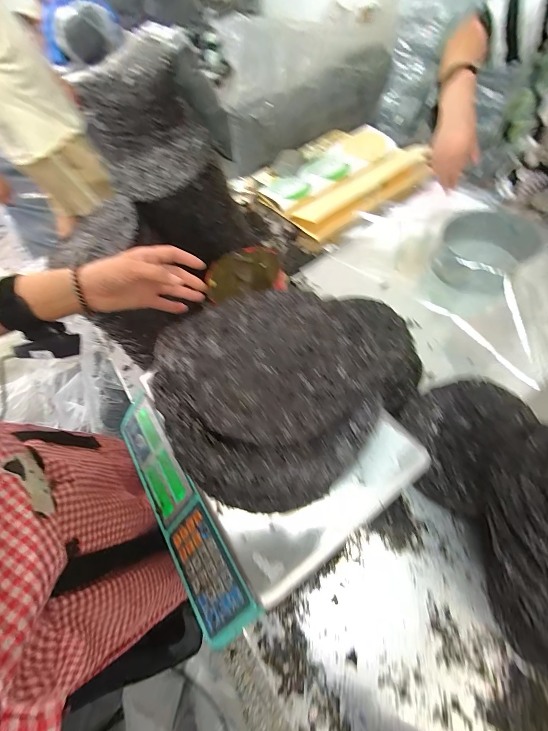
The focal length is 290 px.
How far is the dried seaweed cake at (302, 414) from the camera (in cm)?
28.1
